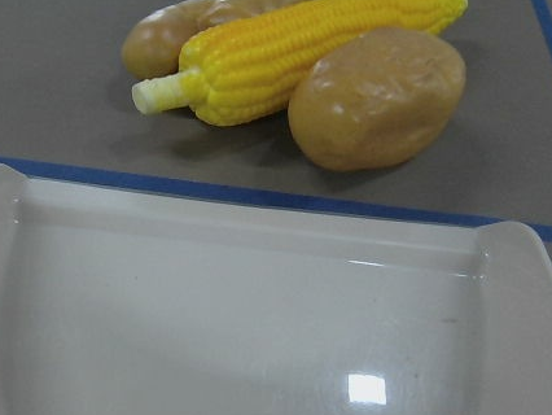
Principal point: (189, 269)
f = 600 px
- Please state where the potato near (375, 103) is relative to the camera as three numbers (x, y, z) in meters, using axes x right, y down, z forward.
= (0.081, -0.072, 0.263)
- What translation vector, in meters, points from the camera to the corn cob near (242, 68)? Axes: x right, y down, z forward.
= (0.025, -0.095, 0.285)
